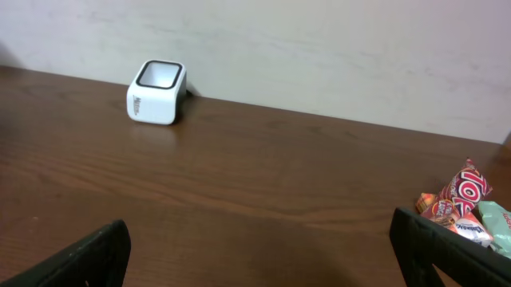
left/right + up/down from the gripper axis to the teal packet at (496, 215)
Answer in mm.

310 millimetres to the right; 151 millimetres down

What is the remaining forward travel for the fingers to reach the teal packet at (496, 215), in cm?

19.2 centimetres

